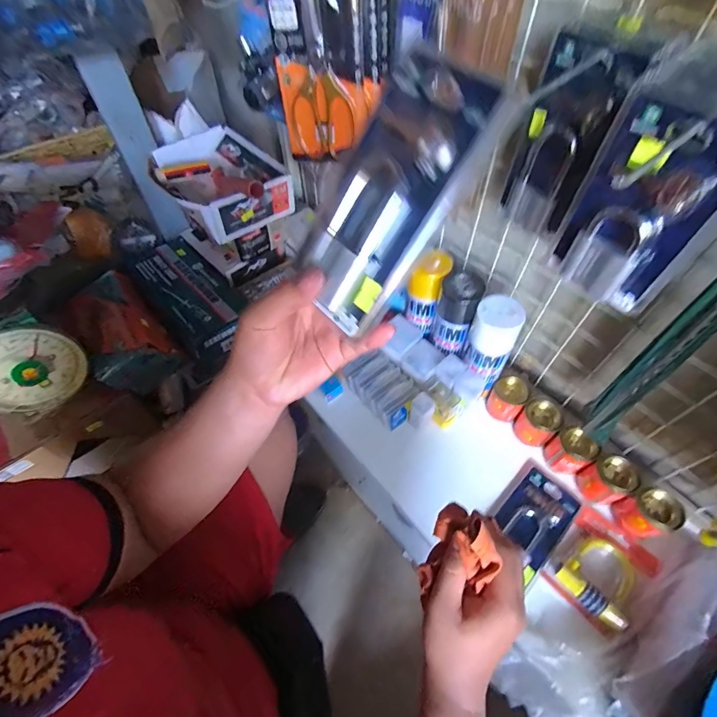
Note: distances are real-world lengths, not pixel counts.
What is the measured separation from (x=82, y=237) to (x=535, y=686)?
1047mm

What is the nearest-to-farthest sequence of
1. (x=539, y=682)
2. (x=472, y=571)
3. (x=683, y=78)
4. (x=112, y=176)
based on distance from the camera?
(x=683, y=78), (x=472, y=571), (x=539, y=682), (x=112, y=176)

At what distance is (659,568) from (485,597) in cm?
33.9

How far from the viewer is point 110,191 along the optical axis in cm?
76.9

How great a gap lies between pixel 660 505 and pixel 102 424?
2.759ft

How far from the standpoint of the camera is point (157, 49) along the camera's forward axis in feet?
1.78

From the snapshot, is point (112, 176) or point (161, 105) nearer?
point (112, 176)

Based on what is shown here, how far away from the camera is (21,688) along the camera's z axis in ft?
0.60

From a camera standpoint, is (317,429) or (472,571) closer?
(472,571)

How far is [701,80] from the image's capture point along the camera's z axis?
0.25 m

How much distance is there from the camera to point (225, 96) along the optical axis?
976mm

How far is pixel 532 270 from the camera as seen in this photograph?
0.54 metres

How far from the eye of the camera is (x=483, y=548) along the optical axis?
31.8 cm

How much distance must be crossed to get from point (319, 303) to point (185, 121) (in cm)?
69.9

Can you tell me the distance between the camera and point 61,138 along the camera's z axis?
84.5 cm

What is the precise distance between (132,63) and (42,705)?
3.341 ft

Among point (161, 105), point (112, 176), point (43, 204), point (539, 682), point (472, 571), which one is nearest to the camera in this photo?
point (472, 571)

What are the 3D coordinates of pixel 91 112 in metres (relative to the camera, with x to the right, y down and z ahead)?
(-0.649, -0.597, 0.900)

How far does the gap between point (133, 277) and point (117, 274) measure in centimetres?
3.2

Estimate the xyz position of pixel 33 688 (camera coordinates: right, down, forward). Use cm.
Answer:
(-16.2, 16.4, 18.4)

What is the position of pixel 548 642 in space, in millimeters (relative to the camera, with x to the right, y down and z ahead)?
(234, 352, 459)

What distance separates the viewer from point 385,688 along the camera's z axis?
28.19 inches

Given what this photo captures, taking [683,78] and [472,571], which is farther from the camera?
[472,571]
